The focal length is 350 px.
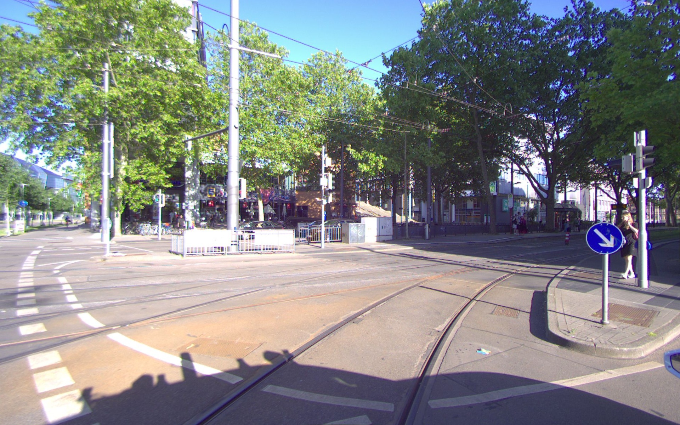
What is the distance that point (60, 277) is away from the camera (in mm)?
8186

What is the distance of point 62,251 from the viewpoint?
13377 mm

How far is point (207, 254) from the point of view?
1269 centimetres

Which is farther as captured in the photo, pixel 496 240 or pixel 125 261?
pixel 496 240

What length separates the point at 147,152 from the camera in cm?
3175

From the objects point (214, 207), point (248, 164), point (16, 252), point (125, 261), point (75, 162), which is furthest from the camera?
point (214, 207)

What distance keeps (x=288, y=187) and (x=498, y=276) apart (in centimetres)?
6201

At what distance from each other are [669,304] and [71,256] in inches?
618

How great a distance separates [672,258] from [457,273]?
8830 mm

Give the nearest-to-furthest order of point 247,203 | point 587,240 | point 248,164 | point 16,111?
point 587,240 → point 16,111 → point 248,164 → point 247,203

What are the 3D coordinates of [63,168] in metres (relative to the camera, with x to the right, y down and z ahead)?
(-20.48, -3.28, 25.63)

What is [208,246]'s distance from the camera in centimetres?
1587

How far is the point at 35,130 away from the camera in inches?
1036

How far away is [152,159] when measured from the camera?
31.8 metres

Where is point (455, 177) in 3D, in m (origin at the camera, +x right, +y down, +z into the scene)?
(16.63, -5.31, 51.13)

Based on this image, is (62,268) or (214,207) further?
(214,207)

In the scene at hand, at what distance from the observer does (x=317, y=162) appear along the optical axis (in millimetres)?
40918

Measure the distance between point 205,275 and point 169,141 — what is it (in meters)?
26.2

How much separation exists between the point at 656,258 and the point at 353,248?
10.8 m

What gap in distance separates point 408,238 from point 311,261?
32.4ft

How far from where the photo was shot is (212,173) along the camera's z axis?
34.2m

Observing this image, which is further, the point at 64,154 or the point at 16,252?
the point at 64,154

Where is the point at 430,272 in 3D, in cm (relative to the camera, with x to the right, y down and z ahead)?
(235, 147, 928)
